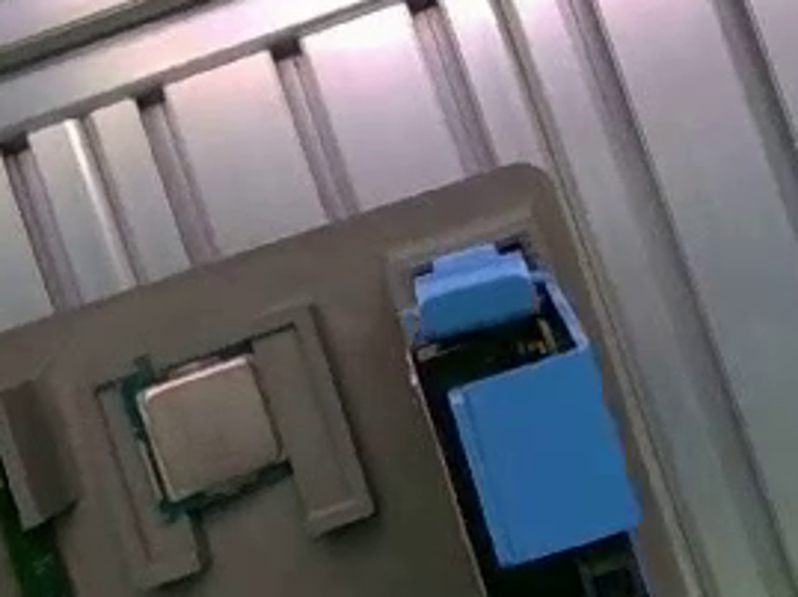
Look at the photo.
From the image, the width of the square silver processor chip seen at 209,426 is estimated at 0.031 m.
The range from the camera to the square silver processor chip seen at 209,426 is 0.304 m.
